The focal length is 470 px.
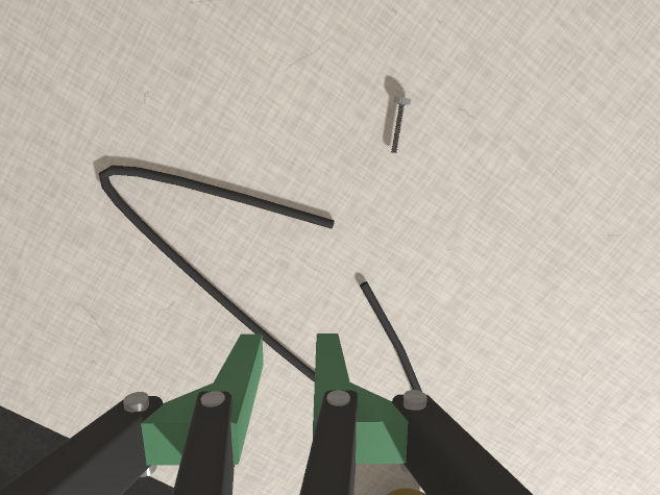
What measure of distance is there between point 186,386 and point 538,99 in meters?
0.29

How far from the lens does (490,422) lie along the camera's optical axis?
34.0 centimetres

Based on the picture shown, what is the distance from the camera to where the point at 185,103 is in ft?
0.88

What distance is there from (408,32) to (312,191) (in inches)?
4.14

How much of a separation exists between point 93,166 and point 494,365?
0.29m

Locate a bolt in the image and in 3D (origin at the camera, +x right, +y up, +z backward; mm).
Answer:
(398,120), at (40, 74, -271)

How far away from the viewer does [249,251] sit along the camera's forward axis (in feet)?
0.97

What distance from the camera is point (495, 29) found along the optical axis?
265mm

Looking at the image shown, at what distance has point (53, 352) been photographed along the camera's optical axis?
0.31 m

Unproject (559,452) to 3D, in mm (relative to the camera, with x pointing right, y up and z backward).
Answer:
(172, -154, -350)

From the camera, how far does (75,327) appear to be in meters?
0.30

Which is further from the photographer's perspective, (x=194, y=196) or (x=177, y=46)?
(x=194, y=196)

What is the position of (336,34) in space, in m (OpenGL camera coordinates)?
(0.003, 0.120, -0.262)

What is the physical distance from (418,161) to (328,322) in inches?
4.71

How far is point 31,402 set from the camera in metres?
0.32

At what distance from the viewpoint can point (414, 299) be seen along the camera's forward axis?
0.31 m
